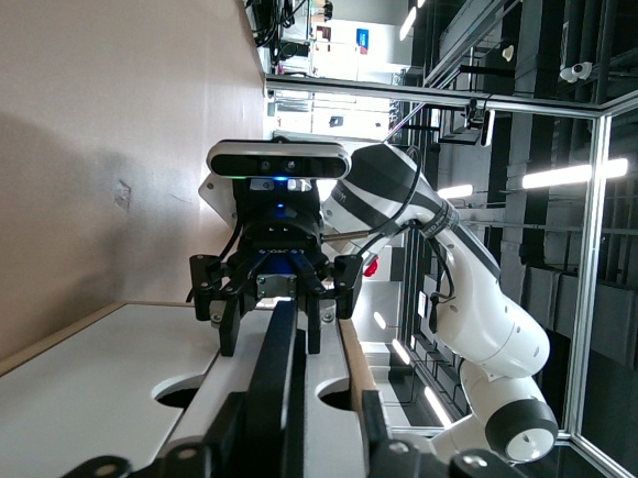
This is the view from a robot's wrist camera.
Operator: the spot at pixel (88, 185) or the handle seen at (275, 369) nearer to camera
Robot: handle seen at (275, 369)
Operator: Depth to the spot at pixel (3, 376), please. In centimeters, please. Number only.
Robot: 22.7
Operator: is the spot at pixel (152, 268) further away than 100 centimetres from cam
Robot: No.
